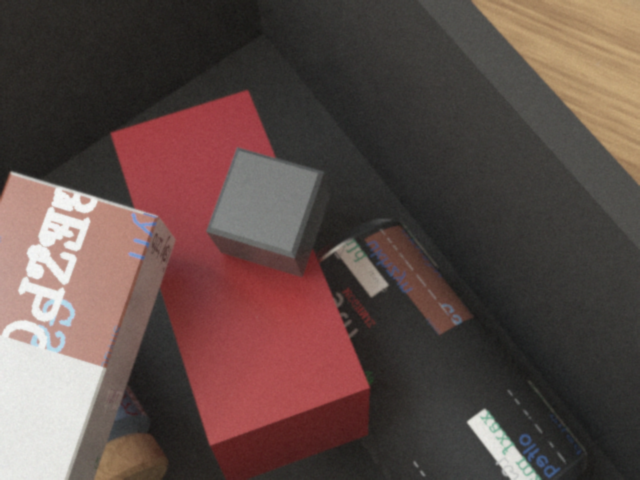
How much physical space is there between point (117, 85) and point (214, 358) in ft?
0.579

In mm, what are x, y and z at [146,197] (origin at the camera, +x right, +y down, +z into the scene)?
(-59, -14, 332)

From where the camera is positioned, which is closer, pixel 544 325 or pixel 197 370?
pixel 197 370

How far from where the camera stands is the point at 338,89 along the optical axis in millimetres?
419

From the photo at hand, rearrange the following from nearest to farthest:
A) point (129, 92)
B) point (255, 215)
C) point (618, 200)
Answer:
point (618, 200), point (255, 215), point (129, 92)

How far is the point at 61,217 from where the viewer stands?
0.904ft

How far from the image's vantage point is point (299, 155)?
453 mm

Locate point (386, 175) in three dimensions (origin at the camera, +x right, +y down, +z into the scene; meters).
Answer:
(0.030, -0.029, 0.436)

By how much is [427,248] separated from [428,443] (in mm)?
112

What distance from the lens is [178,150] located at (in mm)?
341

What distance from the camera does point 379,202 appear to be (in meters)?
0.443

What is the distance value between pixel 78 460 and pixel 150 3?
0.675ft

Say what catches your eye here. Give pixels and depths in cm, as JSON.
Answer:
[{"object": "block", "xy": [239, 310], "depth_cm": 31.1}]

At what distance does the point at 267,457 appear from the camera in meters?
0.322

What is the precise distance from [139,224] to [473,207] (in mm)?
134

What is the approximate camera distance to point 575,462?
347 millimetres

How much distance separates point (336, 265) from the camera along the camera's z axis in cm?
36.6

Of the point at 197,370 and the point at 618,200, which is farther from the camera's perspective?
the point at 197,370
